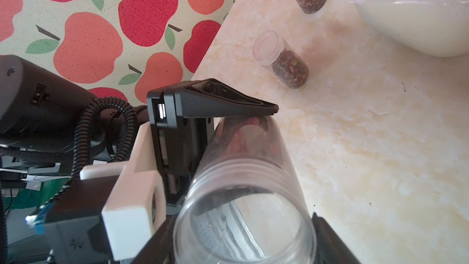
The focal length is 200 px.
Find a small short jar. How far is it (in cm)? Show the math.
Pixel: (275, 55)
Edges: (269, 71), (292, 49)
Apparent size = √((292 − 269)² + (71 − 49)²) = 32 px
Real size ≈ 5.2 cm
Depth = focal length × real size ÷ apparent size = 200 × 5.2 ÷ 32 = 32.5 cm
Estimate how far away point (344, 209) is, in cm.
30.6
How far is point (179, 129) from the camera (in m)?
0.16
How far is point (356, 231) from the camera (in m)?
0.29
